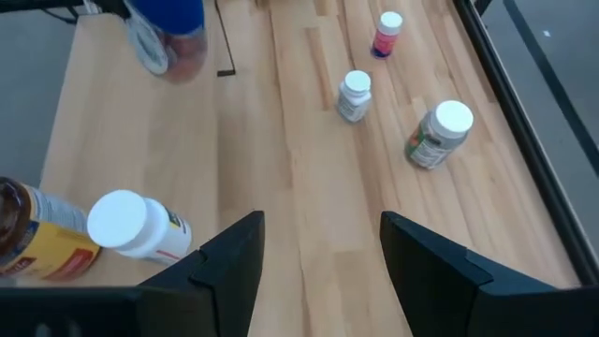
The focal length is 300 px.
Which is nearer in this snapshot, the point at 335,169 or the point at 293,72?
the point at 335,169

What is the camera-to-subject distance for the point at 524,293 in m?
0.049

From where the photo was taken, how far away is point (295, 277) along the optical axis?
435 mm

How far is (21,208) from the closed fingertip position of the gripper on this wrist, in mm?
241

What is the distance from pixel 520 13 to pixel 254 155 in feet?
7.243

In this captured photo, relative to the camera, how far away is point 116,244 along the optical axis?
21.5cm

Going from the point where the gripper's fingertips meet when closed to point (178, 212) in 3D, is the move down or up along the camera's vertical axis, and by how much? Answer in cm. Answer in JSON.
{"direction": "down", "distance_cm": 2.5}

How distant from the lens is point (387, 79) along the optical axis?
56.8 centimetres

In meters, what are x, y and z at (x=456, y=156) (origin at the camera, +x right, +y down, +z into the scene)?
(0.266, -0.023, 0.506)

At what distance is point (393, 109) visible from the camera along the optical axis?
54.3cm

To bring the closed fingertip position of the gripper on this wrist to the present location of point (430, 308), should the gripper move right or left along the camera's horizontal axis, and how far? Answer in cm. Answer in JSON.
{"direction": "right", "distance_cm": 2.3}

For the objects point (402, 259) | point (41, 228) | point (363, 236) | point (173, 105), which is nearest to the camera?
point (402, 259)

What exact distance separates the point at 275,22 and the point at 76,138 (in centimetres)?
43.6

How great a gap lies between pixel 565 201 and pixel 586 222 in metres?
0.039

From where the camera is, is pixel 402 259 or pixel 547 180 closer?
pixel 402 259

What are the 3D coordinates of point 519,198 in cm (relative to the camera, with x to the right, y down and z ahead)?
(35.3, 4.5, 47.7)

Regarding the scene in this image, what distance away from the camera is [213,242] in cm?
7.8

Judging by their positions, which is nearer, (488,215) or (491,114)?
(488,215)

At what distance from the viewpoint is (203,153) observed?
1.137ft

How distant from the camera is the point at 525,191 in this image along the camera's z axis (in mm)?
482

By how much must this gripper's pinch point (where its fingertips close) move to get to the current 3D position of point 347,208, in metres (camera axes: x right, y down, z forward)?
(0.068, 0.040, 0.364)

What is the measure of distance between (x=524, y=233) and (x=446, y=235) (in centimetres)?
11.9

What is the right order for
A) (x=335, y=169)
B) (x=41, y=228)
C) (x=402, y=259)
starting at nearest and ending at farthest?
(x=402, y=259)
(x=41, y=228)
(x=335, y=169)

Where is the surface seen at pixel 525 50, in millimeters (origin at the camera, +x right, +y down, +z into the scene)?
(1332, -702, 1754)

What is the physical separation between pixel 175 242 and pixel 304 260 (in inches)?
8.63

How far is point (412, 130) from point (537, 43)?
1869 millimetres

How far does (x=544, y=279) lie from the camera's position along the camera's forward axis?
1.414ft
